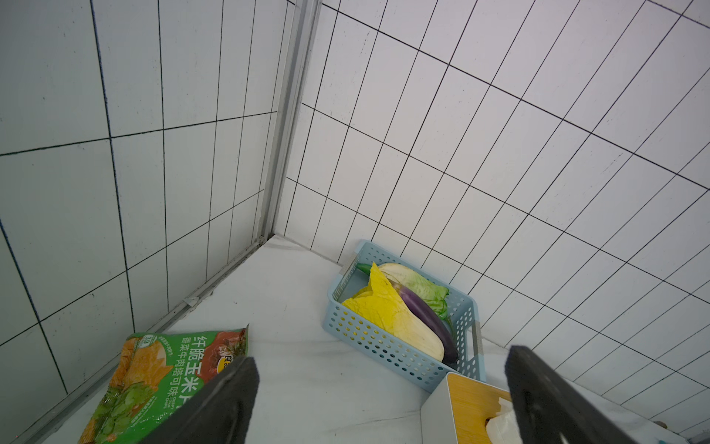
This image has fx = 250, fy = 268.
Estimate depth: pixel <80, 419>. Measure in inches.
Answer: 10.7
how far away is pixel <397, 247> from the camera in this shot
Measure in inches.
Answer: 23.1
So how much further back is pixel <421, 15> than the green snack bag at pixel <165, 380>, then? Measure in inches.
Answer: 4.6
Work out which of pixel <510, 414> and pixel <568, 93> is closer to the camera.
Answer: pixel <510, 414>
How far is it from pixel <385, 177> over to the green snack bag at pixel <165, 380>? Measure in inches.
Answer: 17.7
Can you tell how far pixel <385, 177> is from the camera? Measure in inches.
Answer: 20.7
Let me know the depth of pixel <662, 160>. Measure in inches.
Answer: 16.8
